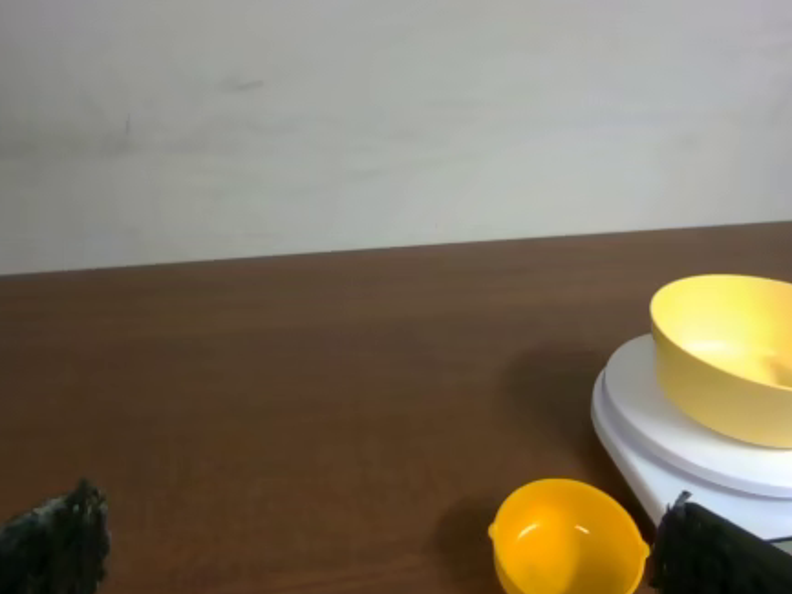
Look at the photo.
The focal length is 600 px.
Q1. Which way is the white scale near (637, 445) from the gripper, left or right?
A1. Right

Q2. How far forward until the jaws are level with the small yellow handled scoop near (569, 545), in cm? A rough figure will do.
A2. Approx. 12 cm

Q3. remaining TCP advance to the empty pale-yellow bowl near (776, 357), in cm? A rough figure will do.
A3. Approx. 24 cm

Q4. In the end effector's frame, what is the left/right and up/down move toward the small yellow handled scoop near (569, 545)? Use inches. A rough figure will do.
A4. Right 3 in; down 5 in

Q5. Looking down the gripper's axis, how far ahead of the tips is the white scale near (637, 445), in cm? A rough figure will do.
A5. Approx. 19 cm

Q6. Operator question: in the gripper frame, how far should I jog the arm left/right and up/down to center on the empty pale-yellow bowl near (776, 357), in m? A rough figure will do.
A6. Right 0.23 m; down 0.11 m

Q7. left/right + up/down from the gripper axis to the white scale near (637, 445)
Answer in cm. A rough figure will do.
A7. Right 13 cm; down 13 cm

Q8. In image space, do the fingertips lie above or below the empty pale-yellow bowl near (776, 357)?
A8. Below

